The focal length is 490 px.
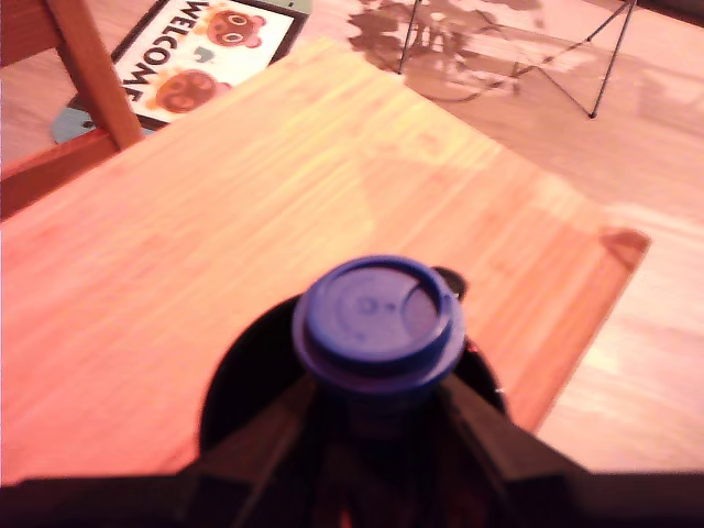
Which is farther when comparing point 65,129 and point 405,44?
point 405,44

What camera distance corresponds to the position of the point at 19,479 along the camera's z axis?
19.6 cm

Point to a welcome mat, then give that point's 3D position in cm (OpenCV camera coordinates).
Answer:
(205, 50), at (-42.9, -62.3, 142.4)

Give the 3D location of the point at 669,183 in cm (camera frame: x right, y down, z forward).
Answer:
(91.6, -24.9, 145.8)

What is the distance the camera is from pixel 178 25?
4.809 feet

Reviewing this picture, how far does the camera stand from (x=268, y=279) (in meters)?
0.256

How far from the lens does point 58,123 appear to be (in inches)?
47.82

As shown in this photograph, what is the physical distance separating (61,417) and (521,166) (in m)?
0.286

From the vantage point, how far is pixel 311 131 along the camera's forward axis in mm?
316

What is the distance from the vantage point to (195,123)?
0.308 metres

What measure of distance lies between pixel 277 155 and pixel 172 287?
0.105 m

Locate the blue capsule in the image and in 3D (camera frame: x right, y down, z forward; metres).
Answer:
(377, 322), at (0.004, 0.011, 0.096)

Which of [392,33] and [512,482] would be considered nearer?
[512,482]

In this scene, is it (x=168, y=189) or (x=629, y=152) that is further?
(x=629, y=152)

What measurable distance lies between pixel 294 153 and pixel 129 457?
18.7 cm

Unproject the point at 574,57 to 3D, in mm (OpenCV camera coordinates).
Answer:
(755, -726, 1721)

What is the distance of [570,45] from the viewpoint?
1.755 meters

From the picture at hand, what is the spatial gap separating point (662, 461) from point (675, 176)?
868 mm

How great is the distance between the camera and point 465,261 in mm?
276
